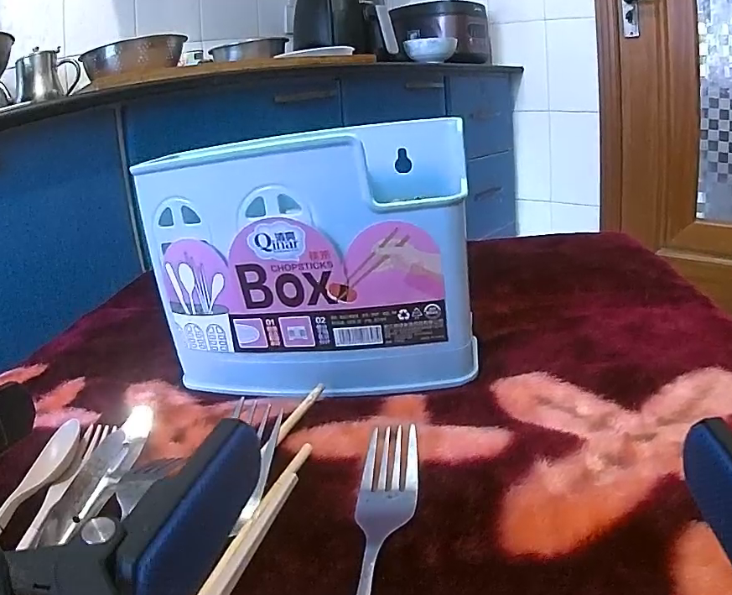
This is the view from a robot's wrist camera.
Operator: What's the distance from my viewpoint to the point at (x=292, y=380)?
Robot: 11.6in.
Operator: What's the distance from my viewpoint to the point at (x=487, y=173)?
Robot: 58.3in.
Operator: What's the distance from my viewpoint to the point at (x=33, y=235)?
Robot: 23.8in.
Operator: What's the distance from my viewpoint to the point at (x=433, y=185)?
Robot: 11.7in.
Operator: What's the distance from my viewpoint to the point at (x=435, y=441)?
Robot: 9.0in.
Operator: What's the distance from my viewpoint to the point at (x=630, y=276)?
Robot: 15.3in.
